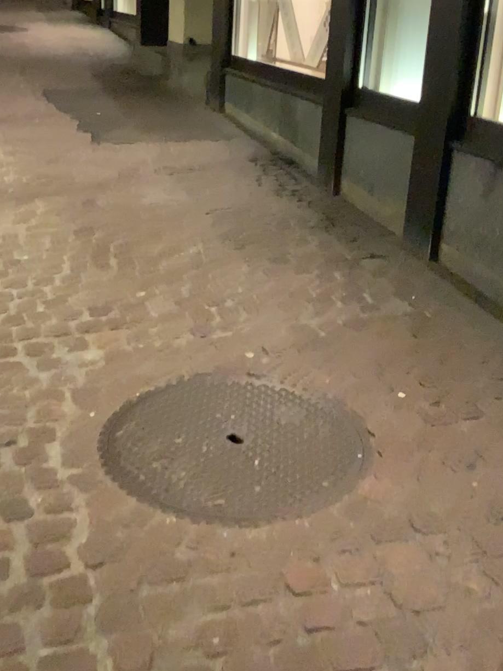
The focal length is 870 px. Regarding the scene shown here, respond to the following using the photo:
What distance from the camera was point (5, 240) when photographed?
3.66 meters

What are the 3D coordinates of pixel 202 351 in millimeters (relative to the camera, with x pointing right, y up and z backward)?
(-160, -51, -2829)

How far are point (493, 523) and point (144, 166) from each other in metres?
3.30

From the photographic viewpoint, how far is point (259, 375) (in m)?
2.69

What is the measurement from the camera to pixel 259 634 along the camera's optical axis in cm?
173

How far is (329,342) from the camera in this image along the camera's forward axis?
290cm

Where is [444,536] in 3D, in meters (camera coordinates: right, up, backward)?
(0.44, -0.46, -2.03)

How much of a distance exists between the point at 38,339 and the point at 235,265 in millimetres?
990

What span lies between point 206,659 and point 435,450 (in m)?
0.95

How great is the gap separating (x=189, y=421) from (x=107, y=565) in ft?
2.08

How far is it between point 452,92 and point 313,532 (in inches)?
83.5

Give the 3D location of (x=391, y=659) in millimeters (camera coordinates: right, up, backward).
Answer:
(262, -610, -1688)

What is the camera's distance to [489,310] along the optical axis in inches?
127

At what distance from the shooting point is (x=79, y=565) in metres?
1.88

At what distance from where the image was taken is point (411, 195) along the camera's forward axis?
378 cm

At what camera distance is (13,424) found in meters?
2.37

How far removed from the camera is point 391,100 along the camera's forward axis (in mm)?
4081
